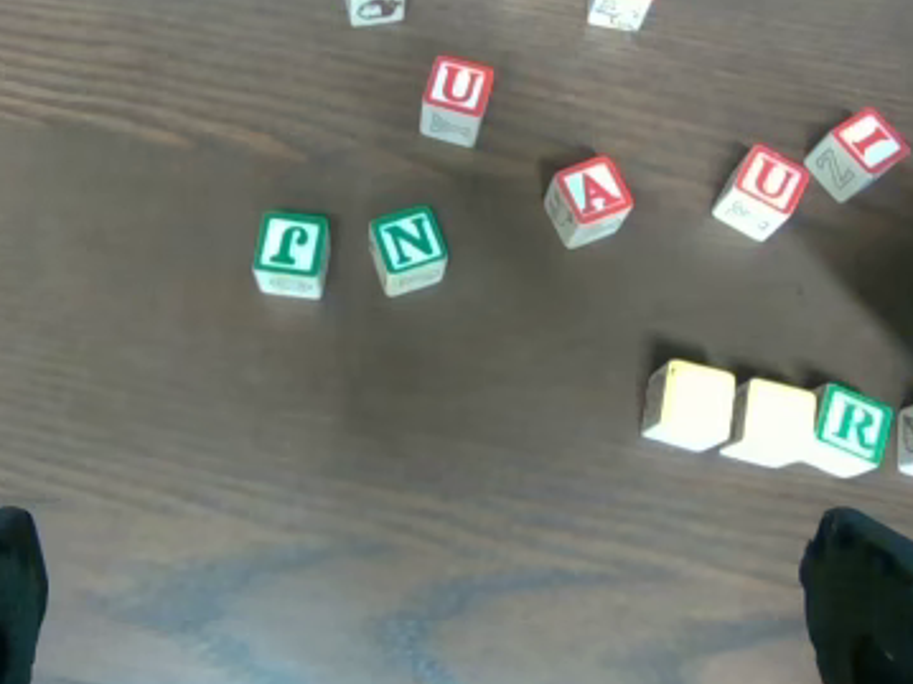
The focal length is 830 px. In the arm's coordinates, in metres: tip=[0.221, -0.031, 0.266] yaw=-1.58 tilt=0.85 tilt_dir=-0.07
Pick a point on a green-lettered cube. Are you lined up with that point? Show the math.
Green-lettered cube: pixel (296, 237)
Going straight down, the gripper lands at: (370, 594)
Error right in the image ≈ -0.037 m
Error up in the image ≈ 0.150 m
Image right, in the arm's axes = (cos(yaw), sin(yaw)) = (cos(-1.58), sin(-1.58)) = (-0.009, -1.000)
Image up, in the arm's axes = (-sin(yaw), cos(yaw)) = (1.000, -0.009)
Move = error right × image right + error up × image up = -0.037 × (-0.009, -1.000) + 0.150 × (1.000, -0.009) = (0.150, 0.036) m
Goal = tip + move = (0.221, -0.031) + (0.150, 0.036) = (0.371, 0.005) m
Length of the move = √(0.150² + 0.036²) = 0.154 m
Lined up (within 0.02 m)? 0.154 ≥ 0.02, so no
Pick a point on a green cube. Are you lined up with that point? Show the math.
Green cube: pixel (855, 418)
Going straight down, the gripper lands at: (370, 594)
Error right in the image ≈ 0.208 m
Error up in the image ≈ 0.072 m
Image right, in the arm's axes = (cos(yaw), sin(yaw)) = (cos(-1.58), sin(-1.58)) = (-0.009, -1.000)
Image up, in the arm's axes = (-sin(yaw), cos(yaw)) = (1.000, -0.009)
Move = error right × image right + error up × image up = 0.208 × (-0.009, -1.000) + 0.072 × (1.000, -0.009) = (0.070, -0.209) m
Goal = tip + move = (0.221, -0.031) + (0.070, -0.209) = (0.291, -0.240) m
Length of the move = √(0.070² + (-0.209)²) = 0.220 m
Lined up (within 0.02 m)? 0.220 ≥ 0.02, so no
